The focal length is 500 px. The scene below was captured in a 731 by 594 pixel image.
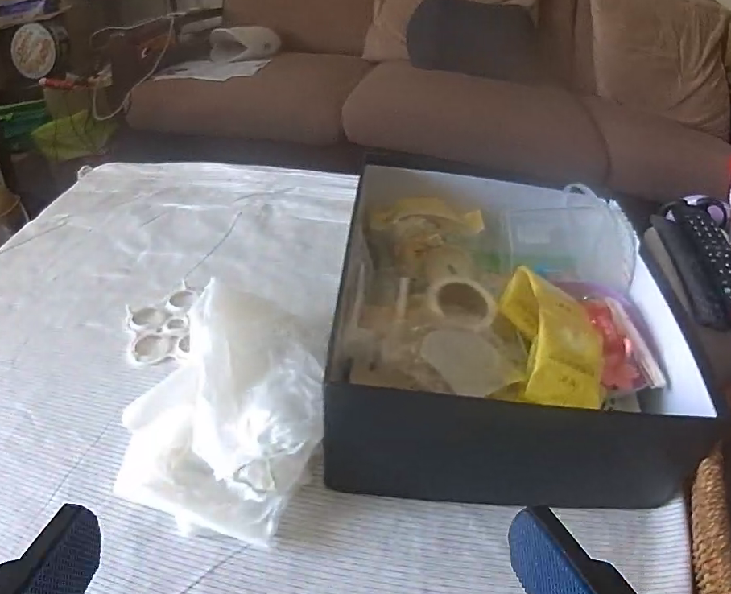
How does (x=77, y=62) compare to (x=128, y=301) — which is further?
(x=77, y=62)

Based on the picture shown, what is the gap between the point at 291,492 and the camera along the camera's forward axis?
32.9 cm

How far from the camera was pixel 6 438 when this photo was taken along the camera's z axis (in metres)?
0.34

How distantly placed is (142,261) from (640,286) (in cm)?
54.3

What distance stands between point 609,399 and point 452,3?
4.219 feet

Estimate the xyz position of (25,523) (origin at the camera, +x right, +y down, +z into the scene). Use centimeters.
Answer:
(-25.7, 16.8, 28.3)

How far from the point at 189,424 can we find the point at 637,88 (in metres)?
1.58

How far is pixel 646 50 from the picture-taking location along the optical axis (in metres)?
1.24

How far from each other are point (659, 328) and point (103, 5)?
2.10 m

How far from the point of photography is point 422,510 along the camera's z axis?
0.33 m

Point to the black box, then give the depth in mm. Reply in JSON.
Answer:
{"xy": [486, 446], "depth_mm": 285}

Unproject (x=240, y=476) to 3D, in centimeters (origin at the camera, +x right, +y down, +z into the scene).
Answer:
(-7.8, 11.2, 29.0)

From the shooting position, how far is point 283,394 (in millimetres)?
321

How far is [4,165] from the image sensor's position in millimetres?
1215

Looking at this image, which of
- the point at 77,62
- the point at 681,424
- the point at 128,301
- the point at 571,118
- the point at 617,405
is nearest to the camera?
the point at 681,424

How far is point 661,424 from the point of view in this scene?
10.28 inches

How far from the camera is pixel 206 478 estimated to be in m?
0.32

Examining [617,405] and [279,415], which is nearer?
[279,415]
